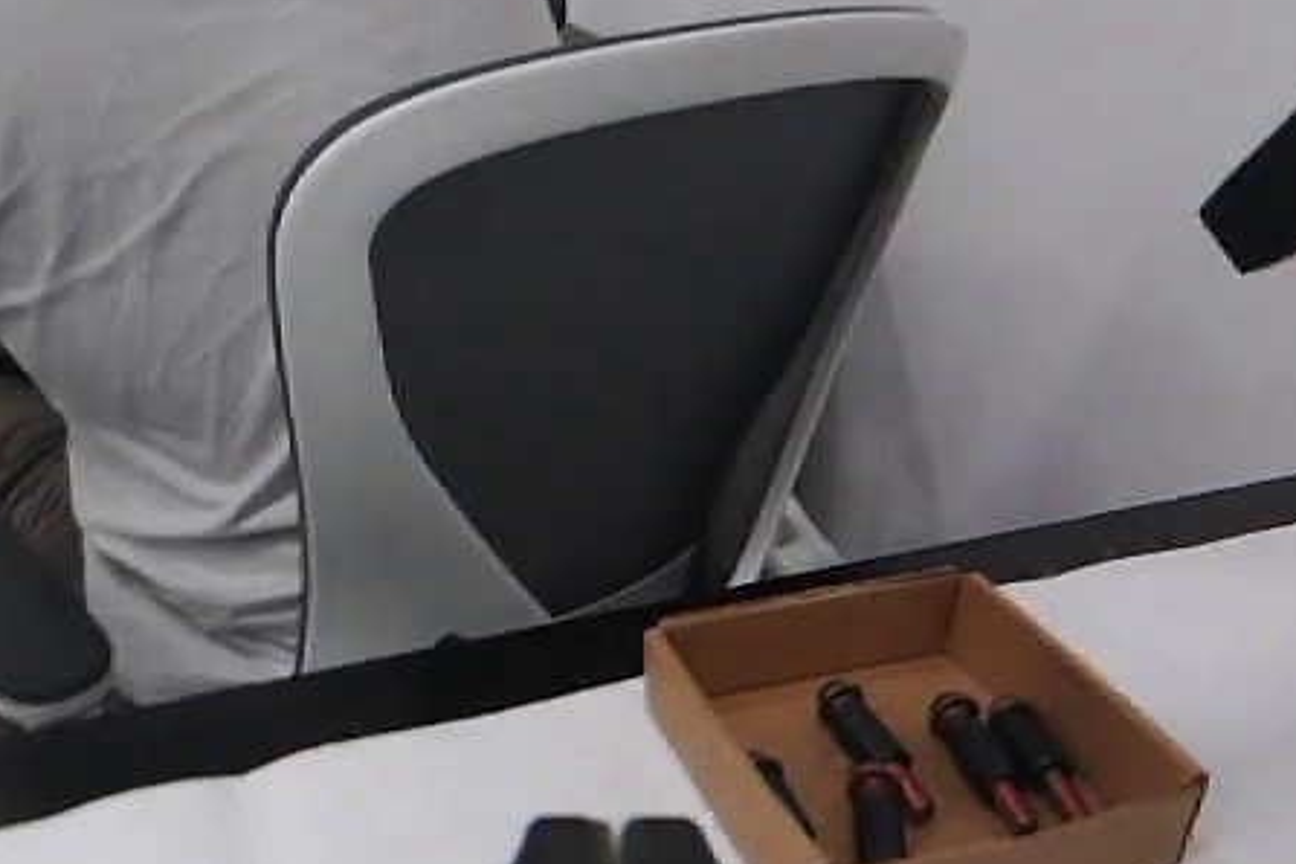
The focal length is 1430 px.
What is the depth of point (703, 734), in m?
0.536
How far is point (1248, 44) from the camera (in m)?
0.979
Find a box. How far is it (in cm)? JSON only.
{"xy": [734, 674], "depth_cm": 60.9}
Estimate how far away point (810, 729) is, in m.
0.586
